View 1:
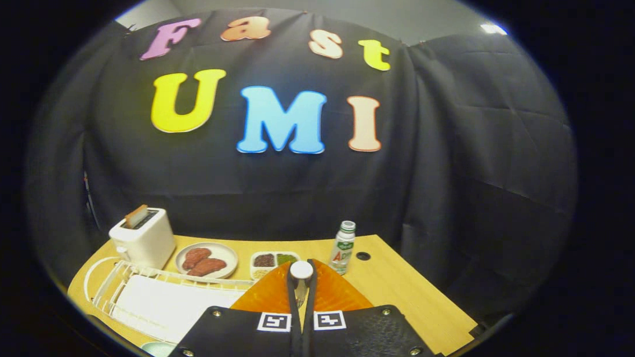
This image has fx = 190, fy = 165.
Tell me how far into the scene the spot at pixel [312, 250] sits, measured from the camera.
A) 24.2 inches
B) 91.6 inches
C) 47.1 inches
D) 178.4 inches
A
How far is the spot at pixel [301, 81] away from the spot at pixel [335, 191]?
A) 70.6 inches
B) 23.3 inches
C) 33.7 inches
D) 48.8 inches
B
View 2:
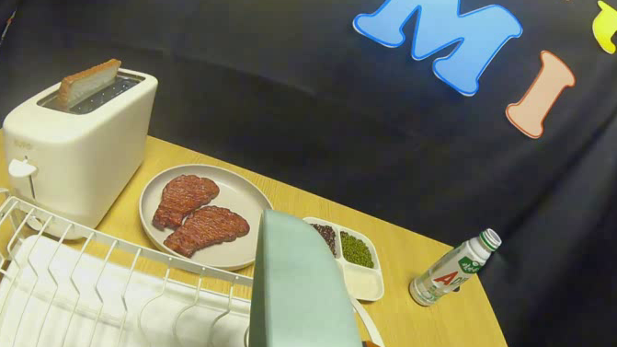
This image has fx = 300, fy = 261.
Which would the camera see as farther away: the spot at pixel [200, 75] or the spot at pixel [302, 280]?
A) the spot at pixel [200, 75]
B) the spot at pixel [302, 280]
A
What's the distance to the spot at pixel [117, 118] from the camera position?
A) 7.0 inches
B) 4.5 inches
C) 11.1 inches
C
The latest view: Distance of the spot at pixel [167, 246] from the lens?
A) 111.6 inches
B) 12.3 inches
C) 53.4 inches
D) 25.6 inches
B
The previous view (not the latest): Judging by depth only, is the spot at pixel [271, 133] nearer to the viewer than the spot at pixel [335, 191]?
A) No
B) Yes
B
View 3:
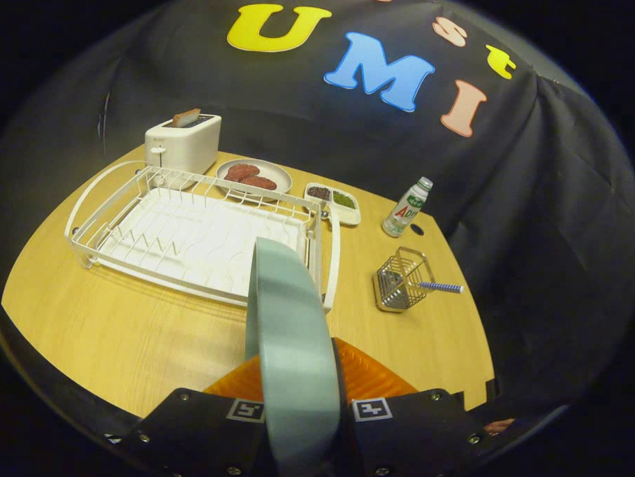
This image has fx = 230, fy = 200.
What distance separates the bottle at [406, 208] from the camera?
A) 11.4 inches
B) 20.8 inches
B
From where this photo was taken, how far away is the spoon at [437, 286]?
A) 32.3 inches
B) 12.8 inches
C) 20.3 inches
B
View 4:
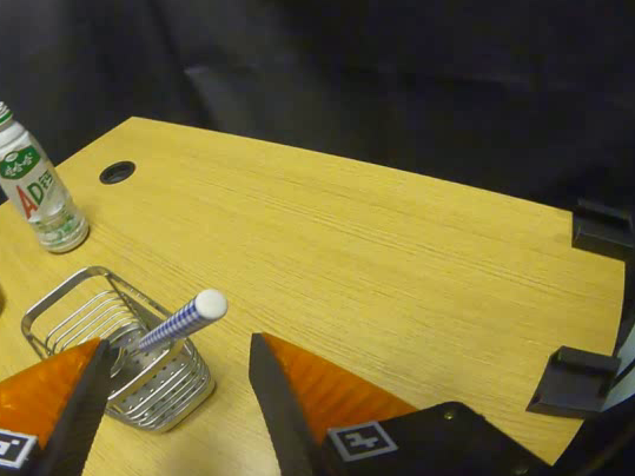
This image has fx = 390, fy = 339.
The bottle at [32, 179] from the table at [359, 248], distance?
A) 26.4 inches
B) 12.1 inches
B
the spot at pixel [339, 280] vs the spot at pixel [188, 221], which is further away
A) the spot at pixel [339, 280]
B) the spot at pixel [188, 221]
B
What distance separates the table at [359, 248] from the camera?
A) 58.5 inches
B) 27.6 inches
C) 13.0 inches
C
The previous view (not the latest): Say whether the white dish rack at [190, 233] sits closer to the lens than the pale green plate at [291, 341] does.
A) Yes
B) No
B
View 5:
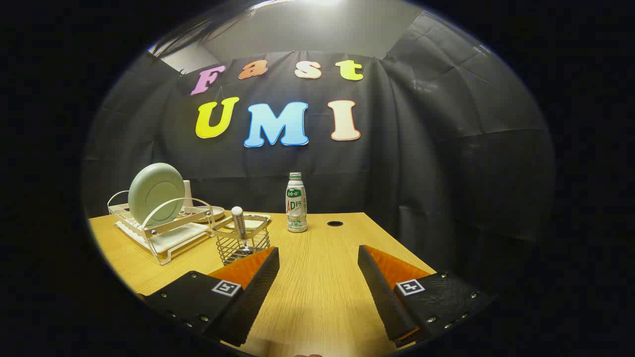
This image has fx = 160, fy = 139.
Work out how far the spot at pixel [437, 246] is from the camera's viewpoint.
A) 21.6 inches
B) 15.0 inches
A
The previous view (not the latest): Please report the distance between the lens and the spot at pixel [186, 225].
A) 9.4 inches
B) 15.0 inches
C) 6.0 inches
B
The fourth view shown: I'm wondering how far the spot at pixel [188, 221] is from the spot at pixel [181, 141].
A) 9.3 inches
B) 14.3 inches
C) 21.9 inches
A
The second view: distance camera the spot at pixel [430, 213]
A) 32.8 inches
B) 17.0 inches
A
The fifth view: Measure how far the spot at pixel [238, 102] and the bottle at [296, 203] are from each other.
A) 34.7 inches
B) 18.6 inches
A
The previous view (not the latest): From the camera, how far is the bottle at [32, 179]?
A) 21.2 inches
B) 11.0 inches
B
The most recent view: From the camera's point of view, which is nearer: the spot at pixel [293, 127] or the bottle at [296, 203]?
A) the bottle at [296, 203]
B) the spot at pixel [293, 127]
A
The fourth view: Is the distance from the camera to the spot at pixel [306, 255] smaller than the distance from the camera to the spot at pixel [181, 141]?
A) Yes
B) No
A
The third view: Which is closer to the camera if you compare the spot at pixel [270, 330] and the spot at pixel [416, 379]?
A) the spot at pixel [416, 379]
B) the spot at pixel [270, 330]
B
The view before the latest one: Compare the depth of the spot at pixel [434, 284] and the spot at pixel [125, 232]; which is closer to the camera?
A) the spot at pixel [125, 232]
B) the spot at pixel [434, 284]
B
